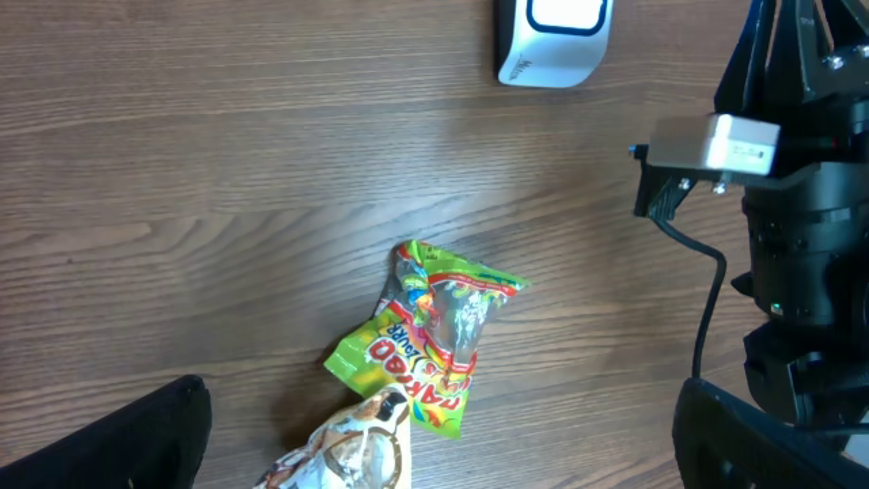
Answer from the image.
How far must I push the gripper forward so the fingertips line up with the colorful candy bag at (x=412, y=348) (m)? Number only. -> 0.222
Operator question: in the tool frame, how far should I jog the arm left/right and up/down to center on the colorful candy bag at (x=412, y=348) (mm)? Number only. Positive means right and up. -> [-21, -166]
